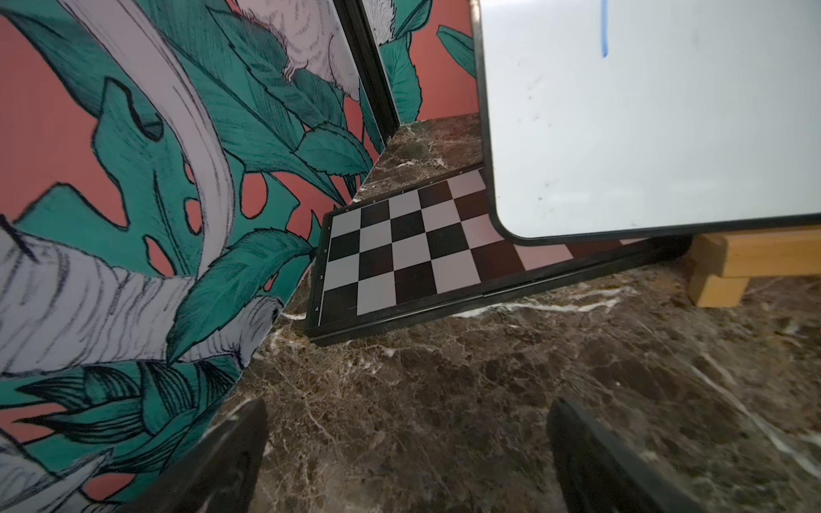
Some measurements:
What's the spacing between the jaw tips and the chessboard at pixel <400, 253>?
Answer:
Approx. 6.2 in.
